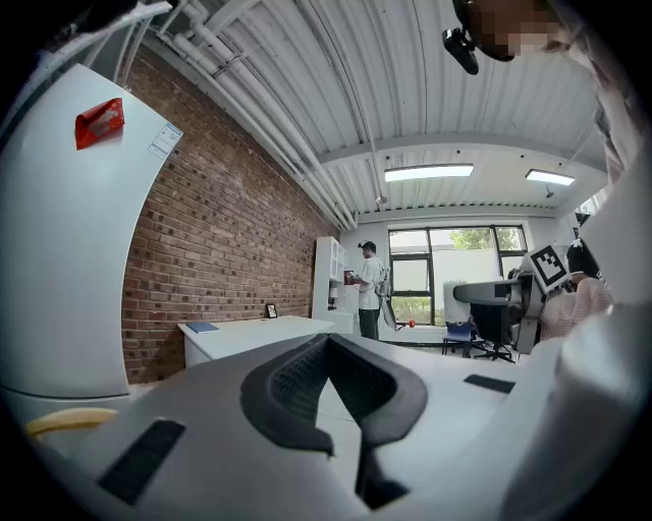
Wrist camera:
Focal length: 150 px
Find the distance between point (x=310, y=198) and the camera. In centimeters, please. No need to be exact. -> 236 centimeters
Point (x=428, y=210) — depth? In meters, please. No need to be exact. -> 2.89 meters
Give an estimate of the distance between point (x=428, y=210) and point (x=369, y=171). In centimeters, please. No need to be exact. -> 173 centimeters
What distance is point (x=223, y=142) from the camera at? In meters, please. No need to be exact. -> 0.99 meters
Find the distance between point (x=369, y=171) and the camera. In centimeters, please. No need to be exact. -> 217 centimeters
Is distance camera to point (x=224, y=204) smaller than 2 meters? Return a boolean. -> true
